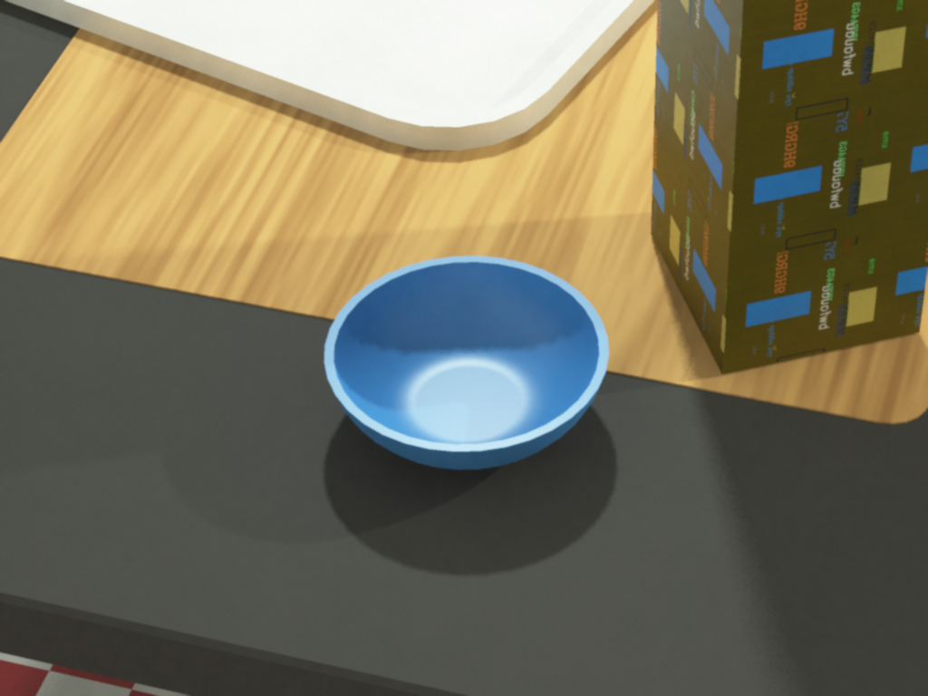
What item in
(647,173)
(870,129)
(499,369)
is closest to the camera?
(870,129)

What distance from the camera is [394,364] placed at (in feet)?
2.694

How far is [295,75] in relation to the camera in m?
0.929

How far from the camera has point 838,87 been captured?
75.2 centimetres

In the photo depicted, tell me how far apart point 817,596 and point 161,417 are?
0.721 feet

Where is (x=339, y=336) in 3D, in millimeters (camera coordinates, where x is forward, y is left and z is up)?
(803, 40, 4)

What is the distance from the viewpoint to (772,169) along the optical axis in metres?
0.767

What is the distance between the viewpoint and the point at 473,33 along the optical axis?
3.143ft

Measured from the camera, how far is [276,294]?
0.858m

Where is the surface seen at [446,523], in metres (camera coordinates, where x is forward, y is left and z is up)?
(0.780, 0.005, -0.054)

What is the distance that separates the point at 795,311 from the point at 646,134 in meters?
0.130

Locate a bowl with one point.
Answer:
(467, 361)

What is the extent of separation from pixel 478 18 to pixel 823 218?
22.5 cm

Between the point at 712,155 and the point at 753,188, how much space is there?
19 millimetres

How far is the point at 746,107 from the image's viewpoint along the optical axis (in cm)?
74.8

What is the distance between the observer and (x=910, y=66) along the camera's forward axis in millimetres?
754

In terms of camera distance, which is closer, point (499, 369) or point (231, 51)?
point (499, 369)

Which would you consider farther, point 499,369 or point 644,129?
point 644,129
